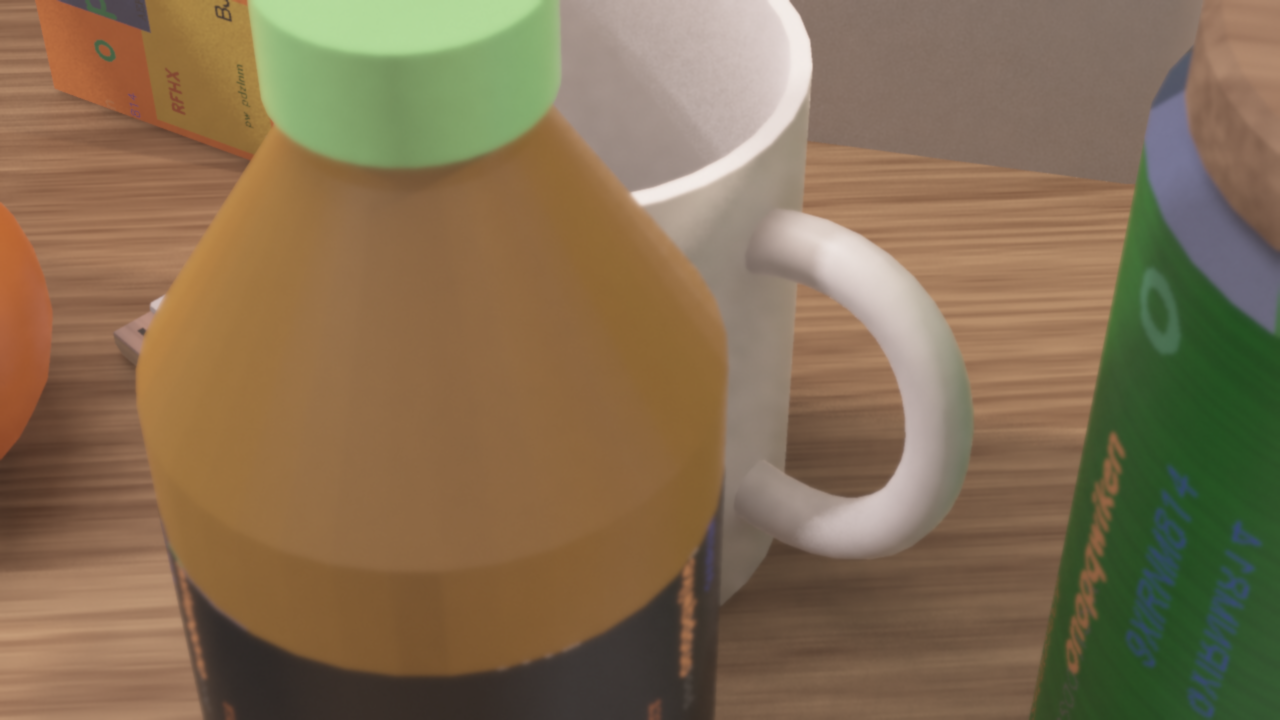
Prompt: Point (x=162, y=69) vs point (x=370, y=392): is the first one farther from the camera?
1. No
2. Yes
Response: 2. Yes

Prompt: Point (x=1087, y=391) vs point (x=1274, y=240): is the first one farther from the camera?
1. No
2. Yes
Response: 2. Yes

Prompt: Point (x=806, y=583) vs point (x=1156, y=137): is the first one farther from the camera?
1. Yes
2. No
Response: 1. Yes

